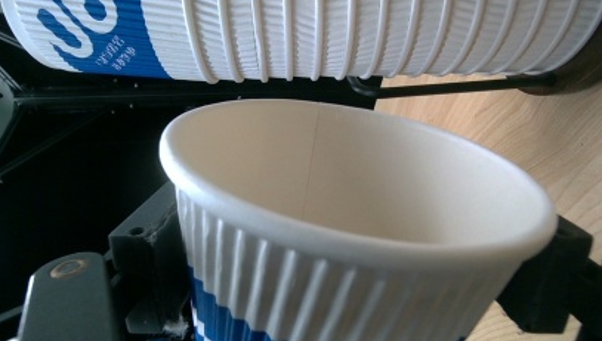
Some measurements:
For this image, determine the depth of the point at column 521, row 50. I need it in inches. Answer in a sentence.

From where the picture was taken, the point at column 521, row 50 is about 6.6 in away.

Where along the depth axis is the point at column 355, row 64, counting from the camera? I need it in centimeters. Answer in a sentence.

In this image, the depth of the point at column 355, row 64 is roughly 17.4 cm.

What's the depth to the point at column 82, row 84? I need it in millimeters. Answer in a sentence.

From the lens, the point at column 82, row 84 is about 1386 mm away.

